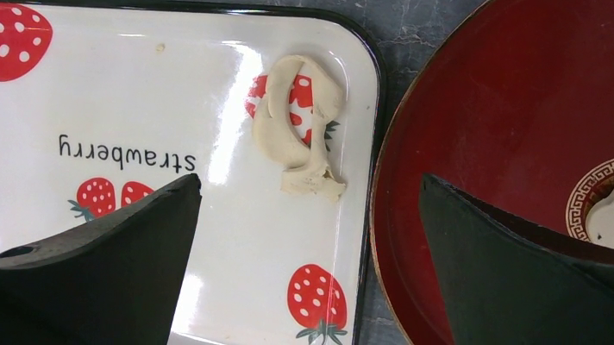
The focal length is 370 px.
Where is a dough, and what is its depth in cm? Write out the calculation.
Pixel: (307, 177)
Edges: (297, 55), (299, 193)
Size in the image = √((299 − 297)² + (193 − 55)²) = 138 px
True size ≈ 8.6 cm
Depth = focal length × true size / size in the image = 370 × 8.6 / 138 = 23.1 cm
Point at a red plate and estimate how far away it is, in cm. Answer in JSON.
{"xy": [538, 111], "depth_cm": 21.2}
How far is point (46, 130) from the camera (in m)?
0.269
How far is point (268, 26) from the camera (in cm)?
21.9
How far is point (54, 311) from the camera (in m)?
0.066
